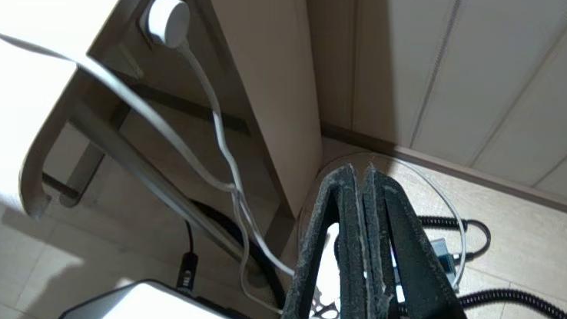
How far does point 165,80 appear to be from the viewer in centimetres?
125.9

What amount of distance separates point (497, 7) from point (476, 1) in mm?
26

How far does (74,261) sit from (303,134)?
0.669 meters

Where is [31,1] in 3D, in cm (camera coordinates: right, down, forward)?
(-16.2, -10.1, 34.2)

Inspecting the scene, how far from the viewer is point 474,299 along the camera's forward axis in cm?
102.0

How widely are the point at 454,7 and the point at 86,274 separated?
995 mm

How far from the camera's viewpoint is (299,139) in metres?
0.924

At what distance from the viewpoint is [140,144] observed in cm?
136.4

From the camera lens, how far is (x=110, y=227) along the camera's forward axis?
1.231 m

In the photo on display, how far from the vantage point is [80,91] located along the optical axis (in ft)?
1.089

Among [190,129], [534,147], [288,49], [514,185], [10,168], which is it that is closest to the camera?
[10,168]

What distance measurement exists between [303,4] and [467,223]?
644mm

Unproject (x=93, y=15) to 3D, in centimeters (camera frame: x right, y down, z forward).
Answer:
(-12.1, -9.1, 33.5)

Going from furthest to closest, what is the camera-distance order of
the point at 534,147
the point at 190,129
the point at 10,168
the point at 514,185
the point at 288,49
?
the point at 190,129 > the point at 514,185 > the point at 534,147 > the point at 288,49 > the point at 10,168

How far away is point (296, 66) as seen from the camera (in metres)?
0.740

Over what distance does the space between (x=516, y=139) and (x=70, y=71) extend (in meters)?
0.764

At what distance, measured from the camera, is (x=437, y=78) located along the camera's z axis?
0.799 m

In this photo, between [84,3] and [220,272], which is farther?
[220,272]

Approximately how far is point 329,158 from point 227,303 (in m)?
0.410

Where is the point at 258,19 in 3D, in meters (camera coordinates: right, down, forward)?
(-0.025, -0.144, 0.537)

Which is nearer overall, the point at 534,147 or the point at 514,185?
the point at 534,147

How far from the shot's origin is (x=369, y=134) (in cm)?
110.1

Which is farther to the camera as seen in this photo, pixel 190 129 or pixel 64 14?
pixel 190 129
